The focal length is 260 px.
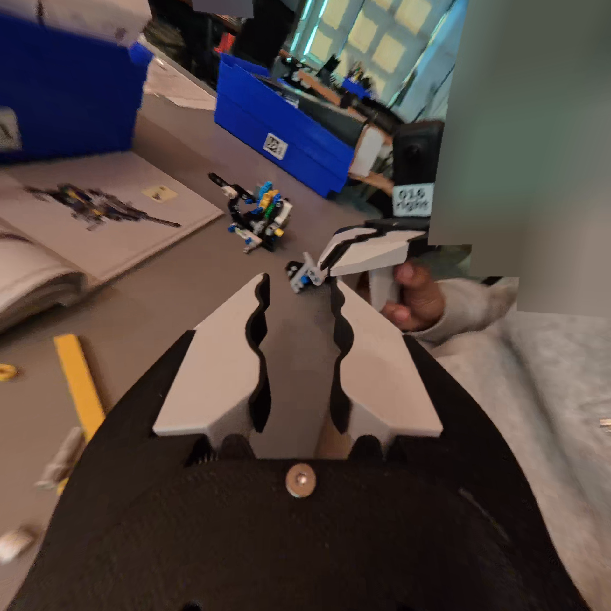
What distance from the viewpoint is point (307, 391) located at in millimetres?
215

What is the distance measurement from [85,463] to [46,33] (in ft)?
0.927

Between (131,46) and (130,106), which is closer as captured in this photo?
(131,46)

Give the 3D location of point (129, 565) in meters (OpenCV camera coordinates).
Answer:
(-0.027, 0.041, 0.040)

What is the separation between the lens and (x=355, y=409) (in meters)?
0.069

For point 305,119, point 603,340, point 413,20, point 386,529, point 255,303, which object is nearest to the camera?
point 386,529

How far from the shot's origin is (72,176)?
23.2 cm

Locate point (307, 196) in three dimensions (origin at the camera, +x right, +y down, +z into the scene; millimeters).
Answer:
(3, -211, 496)

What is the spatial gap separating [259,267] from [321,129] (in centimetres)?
32.6

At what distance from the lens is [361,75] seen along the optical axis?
2.094 m

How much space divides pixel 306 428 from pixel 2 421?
0.542 feet

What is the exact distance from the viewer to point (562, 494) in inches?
5.90

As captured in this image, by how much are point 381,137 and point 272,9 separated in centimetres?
218.4

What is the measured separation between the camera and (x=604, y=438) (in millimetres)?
144

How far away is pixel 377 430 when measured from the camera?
6.5 cm

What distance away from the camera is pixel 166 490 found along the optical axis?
0.049m

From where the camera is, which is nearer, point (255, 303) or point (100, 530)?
point (100, 530)

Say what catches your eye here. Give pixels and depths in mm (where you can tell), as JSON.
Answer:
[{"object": "long yellow beam", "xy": [77, 373], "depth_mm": 139}, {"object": "open instruction booklet", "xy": [99, 211], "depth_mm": 222}, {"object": "grey table", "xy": [185, 271], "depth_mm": 231}, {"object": "grey sleeve", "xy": [529, 396], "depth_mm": 195}, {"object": "partly built lego assembly", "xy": [261, 214]}]
